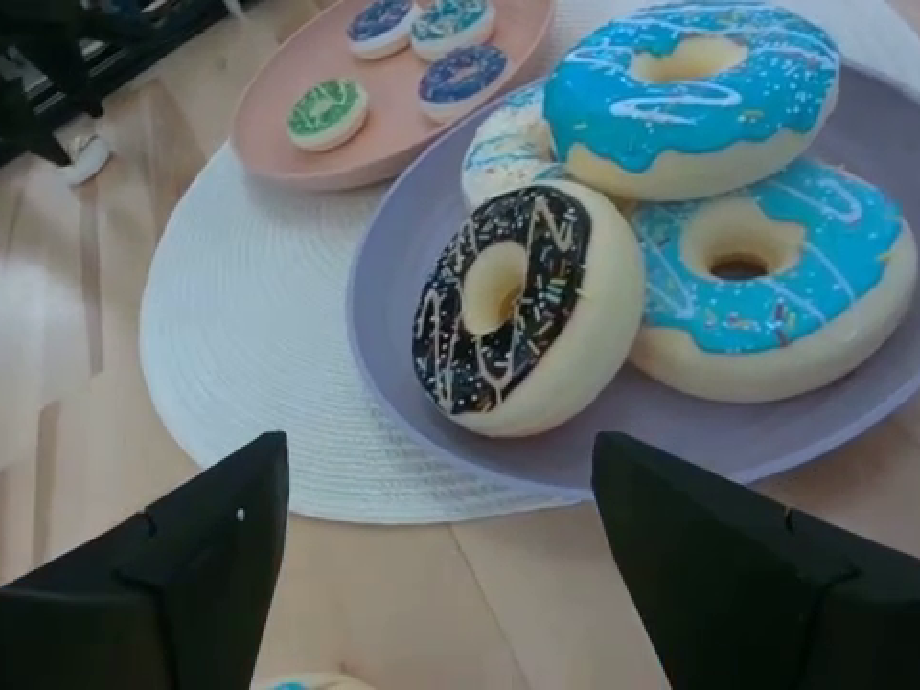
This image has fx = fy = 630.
Side of the purple plate at 890,137 the gripper is on (as seen in the image): left
In this image, the farther of the light blue donut at 746,317 and the dark blue donut at 464,73 from the gripper's fingertips is the dark blue donut.
the on-screen vertical direction for getting the purple plate at 890,137 to the light blue donut at 746,317 is down
Camera depth of the purple plate at 890,137 relative to the dark blue donut at 464,73: closer.
